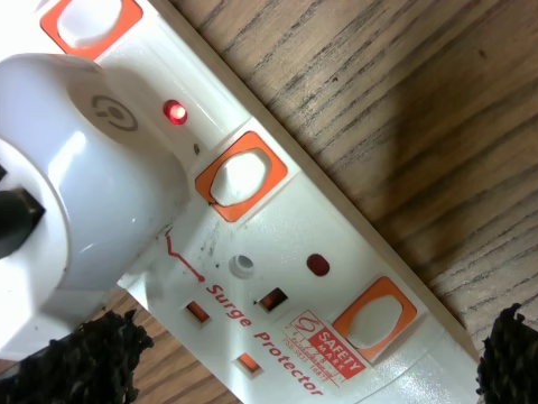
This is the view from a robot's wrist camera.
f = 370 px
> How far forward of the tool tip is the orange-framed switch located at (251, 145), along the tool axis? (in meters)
The orange-framed switch located at (251, 145) is 0.023 m ahead.
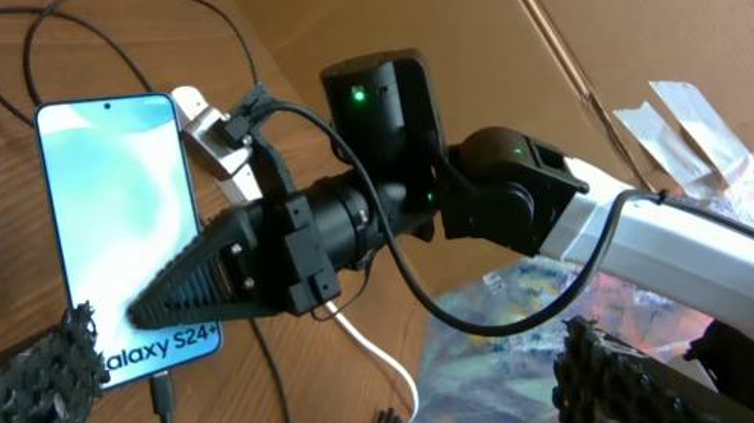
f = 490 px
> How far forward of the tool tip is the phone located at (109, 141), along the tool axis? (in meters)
The phone located at (109, 141) is 0.179 m ahead.
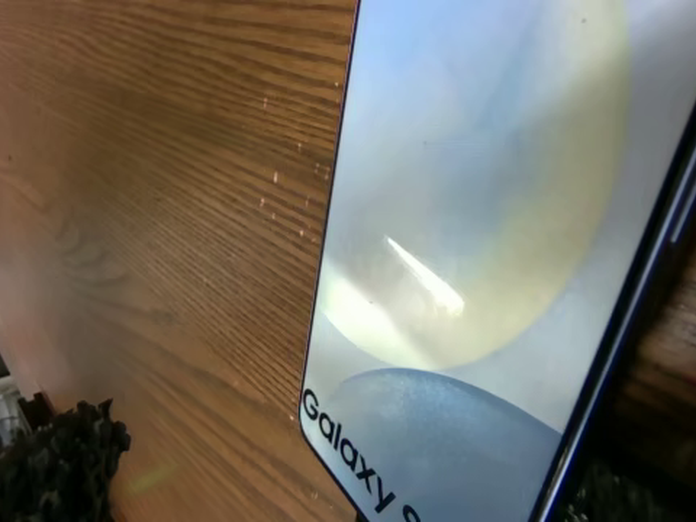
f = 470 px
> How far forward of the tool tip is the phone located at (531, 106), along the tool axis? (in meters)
The phone located at (531, 106) is 0.010 m ahead.
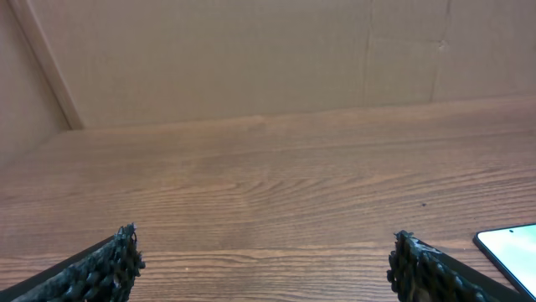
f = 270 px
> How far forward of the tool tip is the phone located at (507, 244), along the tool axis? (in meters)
The phone located at (507, 244) is 0.125 m ahead.
